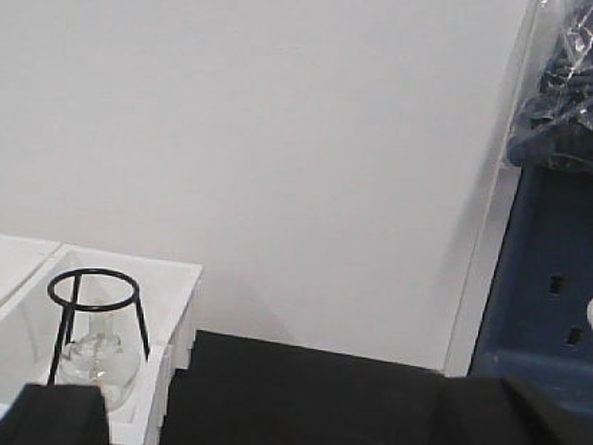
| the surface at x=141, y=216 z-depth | 808 mm |
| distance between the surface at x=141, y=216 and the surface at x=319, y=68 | 261 mm |
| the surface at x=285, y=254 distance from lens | 811 mm |
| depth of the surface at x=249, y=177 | 783 mm |
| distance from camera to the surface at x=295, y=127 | 761 mm |
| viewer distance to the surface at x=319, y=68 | 739 mm |
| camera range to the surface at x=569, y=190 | 729 mm |
